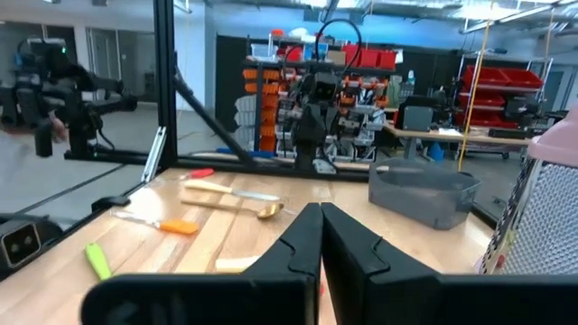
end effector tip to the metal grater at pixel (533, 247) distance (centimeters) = 32.2
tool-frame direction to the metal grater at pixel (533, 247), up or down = down
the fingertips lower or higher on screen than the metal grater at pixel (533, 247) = higher
